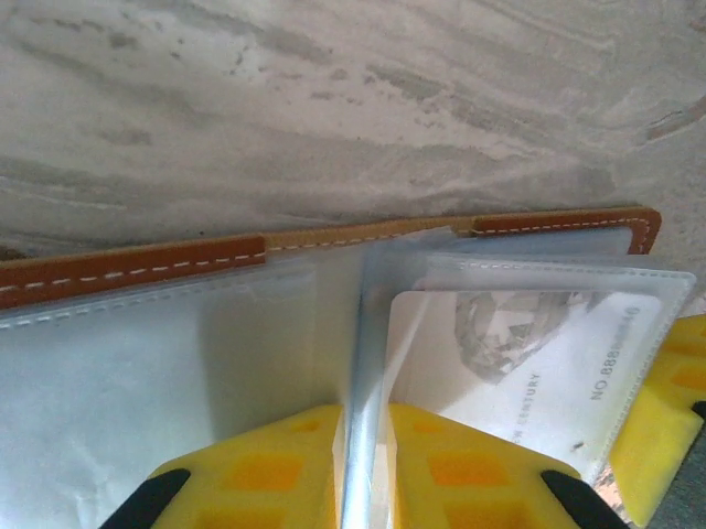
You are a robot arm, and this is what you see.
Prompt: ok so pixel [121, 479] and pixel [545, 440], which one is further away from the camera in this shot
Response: pixel [545, 440]

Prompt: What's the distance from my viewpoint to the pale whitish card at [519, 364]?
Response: around 0.089m

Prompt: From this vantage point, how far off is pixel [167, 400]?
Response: around 0.072m

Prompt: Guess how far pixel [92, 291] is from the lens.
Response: around 0.061m

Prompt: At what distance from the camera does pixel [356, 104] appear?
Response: around 0.071m

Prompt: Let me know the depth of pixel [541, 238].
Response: around 0.095m

